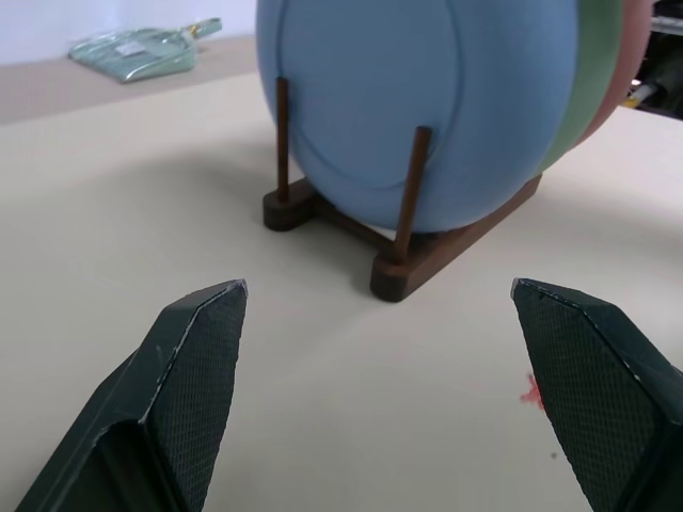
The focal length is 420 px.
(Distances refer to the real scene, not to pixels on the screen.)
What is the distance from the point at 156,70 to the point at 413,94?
0.47 meters

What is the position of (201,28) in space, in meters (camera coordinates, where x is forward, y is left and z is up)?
(0.626, 0.211, 0.346)

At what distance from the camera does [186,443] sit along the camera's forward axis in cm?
6.6

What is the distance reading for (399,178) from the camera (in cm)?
22.0

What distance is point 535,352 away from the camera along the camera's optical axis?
9.3 centimetres

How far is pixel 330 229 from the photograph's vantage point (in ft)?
0.95

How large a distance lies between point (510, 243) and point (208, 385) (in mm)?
262

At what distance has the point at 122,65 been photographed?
0.53 m

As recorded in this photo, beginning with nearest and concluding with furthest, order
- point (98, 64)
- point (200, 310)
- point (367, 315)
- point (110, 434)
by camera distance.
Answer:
point (110, 434) → point (200, 310) → point (367, 315) → point (98, 64)

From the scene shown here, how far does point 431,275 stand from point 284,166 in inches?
4.55

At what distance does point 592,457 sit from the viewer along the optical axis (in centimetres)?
7.1

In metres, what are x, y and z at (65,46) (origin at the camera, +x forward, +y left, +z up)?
(0.561, 0.373, 0.287)

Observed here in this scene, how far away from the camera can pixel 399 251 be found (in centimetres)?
23.3

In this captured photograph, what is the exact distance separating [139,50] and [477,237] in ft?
1.71

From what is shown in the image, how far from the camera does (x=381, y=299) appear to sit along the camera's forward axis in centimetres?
23.9

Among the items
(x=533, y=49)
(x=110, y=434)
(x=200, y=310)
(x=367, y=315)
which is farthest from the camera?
(x=367, y=315)

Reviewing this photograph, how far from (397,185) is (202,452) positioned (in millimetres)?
178

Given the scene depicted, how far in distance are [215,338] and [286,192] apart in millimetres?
210

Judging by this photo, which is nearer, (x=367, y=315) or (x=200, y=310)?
(x=200, y=310)

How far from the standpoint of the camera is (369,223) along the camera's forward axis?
0.26 meters

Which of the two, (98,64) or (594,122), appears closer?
(594,122)

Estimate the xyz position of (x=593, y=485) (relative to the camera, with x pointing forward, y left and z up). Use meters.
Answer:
(0.071, -0.043, -0.039)

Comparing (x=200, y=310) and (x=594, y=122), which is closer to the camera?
(x=200, y=310)
